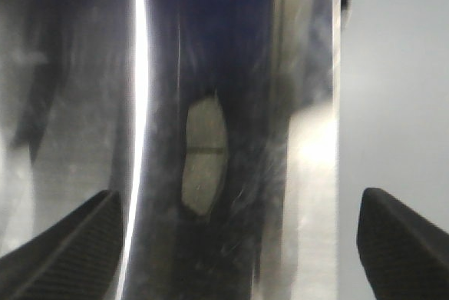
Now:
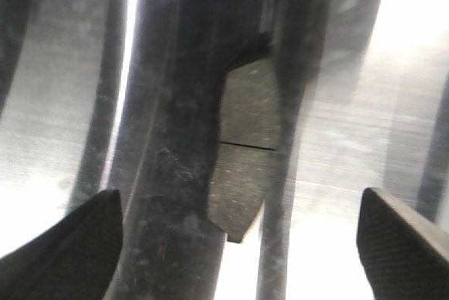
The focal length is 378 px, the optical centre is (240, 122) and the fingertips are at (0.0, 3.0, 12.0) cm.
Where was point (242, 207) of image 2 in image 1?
[204, 191]
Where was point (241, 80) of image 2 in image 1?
[197, 111]
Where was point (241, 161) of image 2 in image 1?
[200, 161]
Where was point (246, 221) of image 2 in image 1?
[208, 199]
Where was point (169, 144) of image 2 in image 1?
[156, 160]
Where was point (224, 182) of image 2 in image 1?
[191, 176]
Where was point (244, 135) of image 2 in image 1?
[201, 145]
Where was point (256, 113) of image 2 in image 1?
[207, 129]
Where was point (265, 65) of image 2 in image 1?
[211, 101]
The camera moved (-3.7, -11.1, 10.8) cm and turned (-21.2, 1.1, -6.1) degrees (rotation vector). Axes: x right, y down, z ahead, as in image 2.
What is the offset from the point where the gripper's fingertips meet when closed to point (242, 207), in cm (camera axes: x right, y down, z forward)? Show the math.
Match in image 1: (204, 191)
Lens distortion: small
Corrected for the turn = (204, 191) rotated by (21.2, -1.1, 6.1) degrees = (197, 45)
Parallax in y = 45 - 207 = -162 px
Pixels from centre = 45 - 122 = -77 px
Depth = (focal length × move down - pixels from centre × move ahead) / parallax = (378 × (-11.1) - (-77) × 10.8) / (-162) = (-4195.8 - (-831.6)) / (-162) = -3364.2 / (-162) = 20.8 cm
Right of the camera = (x - centre x) × depth / focal length = (242 - 240) × 20.8 / 378 = 0.1 cm
Down from the camera = (y - centre y) × depth / focal length = (207 - 122) × 20.8 / 378 = 4.7 cm
From the fingertips = (right, down, depth) - fingertips = (0.1, 4.7, 20.8) - (0.0, 3.0, 12.0) = (0.1, 1.7, 8.8) cm
Between the fingers? no
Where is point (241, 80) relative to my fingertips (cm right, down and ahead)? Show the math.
Match in image 1: (197, 111)
Lens distortion: small
Corrected for the turn = (197, 111) rotated by (21.2, -1.1, 6.1) degrees = (195, -43)
Parallax in y = -43 - 80 = -123 px
Pixels from centre = -43 - 122 = -165 px
Depth = (focal length × move down - pixels from centre × move ahead) / parallax = (378 × (-11.1) - (-165) × 10.8) / (-123) = (-4195.8 - (-1782)) / (-123) = -2413.8 / (-123) = 19.6 cm
Right of the camera = (x - centre x) × depth / focal length = (241 - 240) × 19.6 / 378 = 0.1 cm
Down from the camera = (y - centre y) × depth / focal length = (80 - 122) × 19.6 / 378 = -2.2 cm
From the fingertips = (right, down, depth) - fingertips = (0.1, -2.2, 19.6) - (0.0, 3.0, 12.0) = (0.1, -5.2, 7.6) cm
Between the fingers? no
